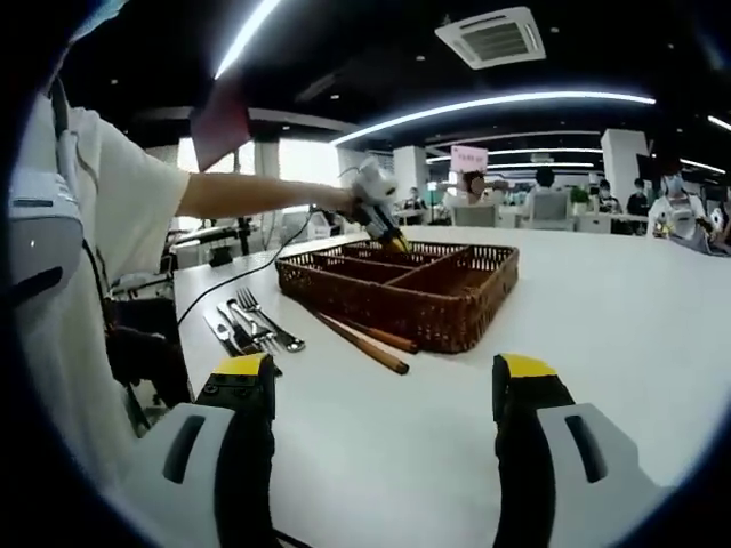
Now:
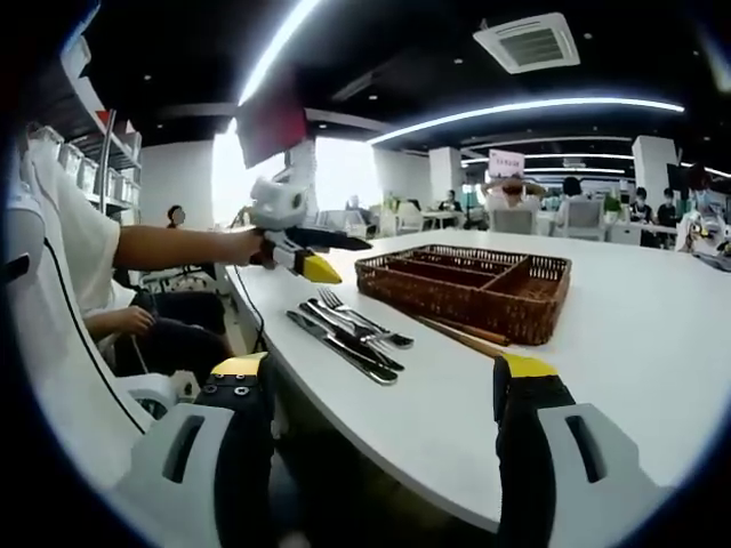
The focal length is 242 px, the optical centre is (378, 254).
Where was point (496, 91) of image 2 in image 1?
[459, 88]
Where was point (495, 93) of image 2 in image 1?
[458, 89]
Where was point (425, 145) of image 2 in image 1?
[389, 144]
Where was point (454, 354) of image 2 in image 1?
[345, 360]
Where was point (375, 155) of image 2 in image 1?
[339, 156]
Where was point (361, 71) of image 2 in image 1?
[323, 70]
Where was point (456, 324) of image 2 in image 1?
[359, 325]
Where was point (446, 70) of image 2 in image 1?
[408, 67]
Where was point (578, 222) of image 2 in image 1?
[543, 214]
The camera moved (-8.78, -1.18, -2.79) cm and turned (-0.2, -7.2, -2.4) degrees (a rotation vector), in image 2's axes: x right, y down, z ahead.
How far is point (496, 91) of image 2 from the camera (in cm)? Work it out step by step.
Same point in image 1: (459, 88)
Lens distortion: too large to triangulate
Estimated depth ≈ 267.5 cm
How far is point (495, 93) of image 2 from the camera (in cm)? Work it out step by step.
Same point in image 1: (458, 89)
Lens distortion: too large to triangulate
Estimated depth ≈ 272.2 cm
